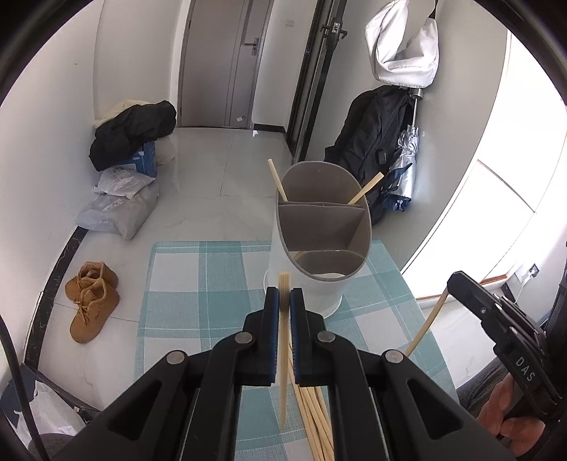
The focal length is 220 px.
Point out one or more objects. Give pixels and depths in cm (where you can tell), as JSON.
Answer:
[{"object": "chopstick", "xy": [283, 354]}, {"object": "holder", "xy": [322, 227], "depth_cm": 25.1}]

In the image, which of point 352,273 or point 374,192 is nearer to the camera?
point 352,273

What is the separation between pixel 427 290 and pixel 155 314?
85.8cm

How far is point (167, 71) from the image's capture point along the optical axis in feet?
4.63

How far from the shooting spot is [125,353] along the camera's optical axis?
50.2 cm

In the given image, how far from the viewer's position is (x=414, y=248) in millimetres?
488

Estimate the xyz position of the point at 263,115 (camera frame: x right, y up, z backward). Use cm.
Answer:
(-21.7, 141.2, -214.7)

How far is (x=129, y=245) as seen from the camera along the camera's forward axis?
0.81 meters

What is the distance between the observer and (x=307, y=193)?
0.832ft

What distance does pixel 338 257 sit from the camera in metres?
0.23

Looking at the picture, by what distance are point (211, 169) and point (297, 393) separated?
1461 mm

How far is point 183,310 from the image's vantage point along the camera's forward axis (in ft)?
0.85

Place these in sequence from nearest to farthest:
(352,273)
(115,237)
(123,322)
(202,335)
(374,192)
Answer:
(352,273) → (202,335) → (374,192) → (123,322) → (115,237)

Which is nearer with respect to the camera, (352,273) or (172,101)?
(352,273)

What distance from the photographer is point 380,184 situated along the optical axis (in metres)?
0.52

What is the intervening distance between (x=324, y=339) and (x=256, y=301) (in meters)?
0.23

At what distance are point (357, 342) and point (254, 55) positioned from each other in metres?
2.48

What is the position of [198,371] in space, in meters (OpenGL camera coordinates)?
(-0.030, -0.046, -0.064)
